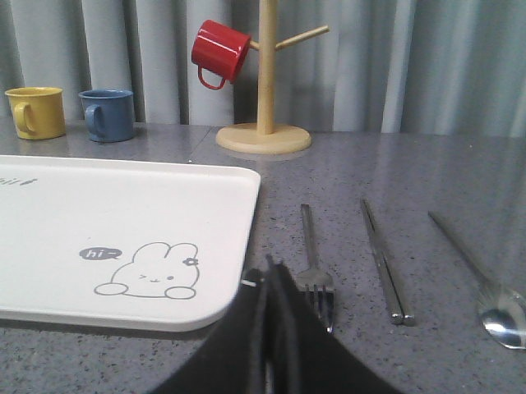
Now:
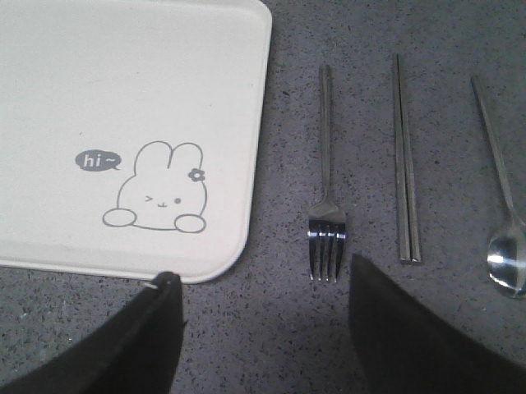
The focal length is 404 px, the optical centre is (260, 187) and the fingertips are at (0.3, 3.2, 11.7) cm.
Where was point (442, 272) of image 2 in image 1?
[438, 331]
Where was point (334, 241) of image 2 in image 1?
[324, 297]
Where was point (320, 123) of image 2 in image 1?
[303, 234]
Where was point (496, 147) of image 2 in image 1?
[464, 248]
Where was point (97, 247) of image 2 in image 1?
[83, 309]
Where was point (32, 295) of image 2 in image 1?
[2, 347]
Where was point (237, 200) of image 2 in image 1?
[228, 277]
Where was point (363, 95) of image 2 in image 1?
[339, 220]
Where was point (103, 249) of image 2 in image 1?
[89, 311]
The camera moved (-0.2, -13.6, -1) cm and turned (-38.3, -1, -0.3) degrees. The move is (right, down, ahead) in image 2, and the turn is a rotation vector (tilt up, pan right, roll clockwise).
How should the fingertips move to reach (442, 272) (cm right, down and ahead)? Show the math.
Match in image 1: (438, 331)
Lens distortion: small
Without the rotation = (438, 331) rotated by (38.3, 1, 0.3) degrees = (445, 51)
Parallax in y = 51 - 272 = -221 px
Pixels from centre = 51 - 187 = -136 px
Depth = (focal length · move down - pixels from centre · move ahead) / parallax = (404 · (-13.6) - (-136) · (-1)) / (-221) = (-5494.4 - 136) / (-221) = -5630.4 / (-221) = 25.5 cm
Right of the camera = (x - centre x) · depth / focal length = (442 - 260) · 25.5 / 404 = 11.5 cm
Down from the camera = (y - centre y) · depth / focal length = (272 - 187) · 25.5 / 404 = 5.4 cm
From the fingertips = (right, down, depth) - fingertips = (11.5, 5.4, 25.5) - (0.3, 3.2, 11.7) = (11.2, 2.2, 13.8) cm
Would the fingertips close on that exact spot? no
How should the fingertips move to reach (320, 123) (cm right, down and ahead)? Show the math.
Match in image 1: (303, 234)
Lens distortion: small
Without the rotation = (303, 234) rotated by (38.3, 1, 0.3) degrees = (319, -62)
Parallax in y = -62 - 123 = -185 px
Pixels from centre = -62 - 187 = -249 px
Depth = (focal length · move down - pixels from centre · move ahead) / parallax = (404 · (-13.6) - (-249) · (-1)) / (-185) = (-5494.4 - 249) / (-185) = -5743.4 / (-185) = 31.0 cm
Right of the camera = (x - centre x) · depth / focal length = (320 - 260) · 31.0 / 404 = 4.6 cm
Down from the camera = (y - centre y) · depth / focal length = (123 - 187) · 31.0 / 404 = -4.9 cm
From the fingertips = (right, down, depth) - fingertips = (4.6, -4.9, 31.0) - (0.3, 3.2, 11.7) = (4.3, -8.1, 19.3) cm
Would the fingertips close on that exact spot? no
